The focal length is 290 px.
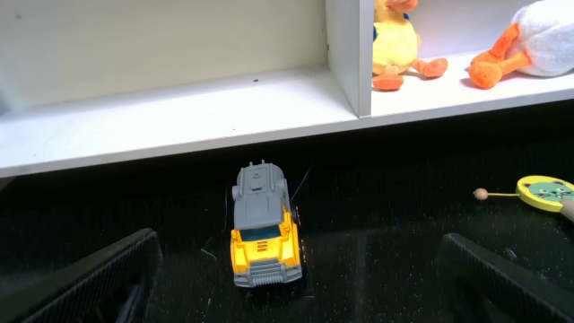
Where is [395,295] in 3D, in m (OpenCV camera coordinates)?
(0.092, 0.107, 0.233)

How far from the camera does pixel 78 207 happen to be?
392 mm

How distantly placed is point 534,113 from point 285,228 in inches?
18.03

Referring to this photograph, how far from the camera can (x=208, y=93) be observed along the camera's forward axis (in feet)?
1.340

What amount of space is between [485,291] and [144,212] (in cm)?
36.9

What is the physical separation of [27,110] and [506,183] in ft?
2.206

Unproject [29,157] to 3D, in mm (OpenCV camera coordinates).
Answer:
(-275, -5, 315)

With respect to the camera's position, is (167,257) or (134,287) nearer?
(134,287)

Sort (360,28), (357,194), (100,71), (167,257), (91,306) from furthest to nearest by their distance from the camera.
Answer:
(100,71)
(357,194)
(167,257)
(360,28)
(91,306)

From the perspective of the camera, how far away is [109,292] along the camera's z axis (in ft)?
0.244

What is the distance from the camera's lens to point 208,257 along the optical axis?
0.291m

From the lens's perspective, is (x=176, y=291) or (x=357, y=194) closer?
(x=176, y=291)

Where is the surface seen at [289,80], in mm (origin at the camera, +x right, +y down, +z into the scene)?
(12, -116, 411)

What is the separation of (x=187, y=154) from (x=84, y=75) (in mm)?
197

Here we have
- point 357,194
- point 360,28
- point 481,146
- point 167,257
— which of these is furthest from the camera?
point 481,146

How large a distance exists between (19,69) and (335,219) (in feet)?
1.672

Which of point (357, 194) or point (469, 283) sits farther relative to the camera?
point (357, 194)

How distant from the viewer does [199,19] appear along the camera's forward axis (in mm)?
411

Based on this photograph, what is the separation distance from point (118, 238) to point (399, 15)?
0.407m

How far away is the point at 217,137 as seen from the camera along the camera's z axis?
0.975 ft

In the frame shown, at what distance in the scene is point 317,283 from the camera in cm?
25.2

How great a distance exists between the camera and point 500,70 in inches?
11.95

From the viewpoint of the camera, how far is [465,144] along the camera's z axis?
1.309 feet
